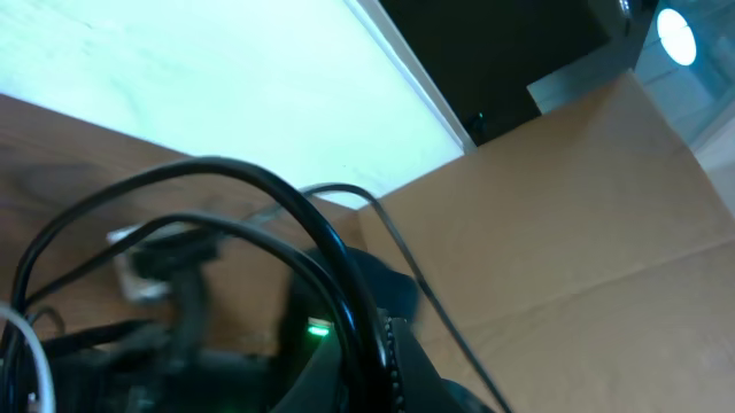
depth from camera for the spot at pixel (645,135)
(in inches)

Approximately 31.2 in.

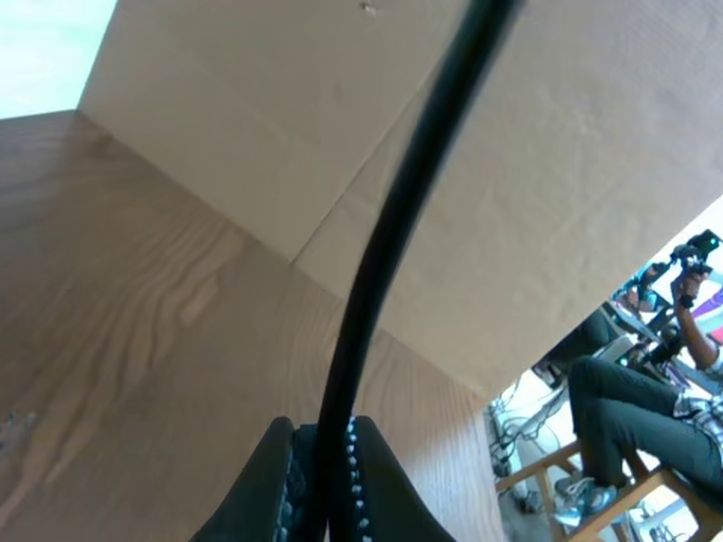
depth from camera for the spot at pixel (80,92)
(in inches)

Approximately 27.4 in.

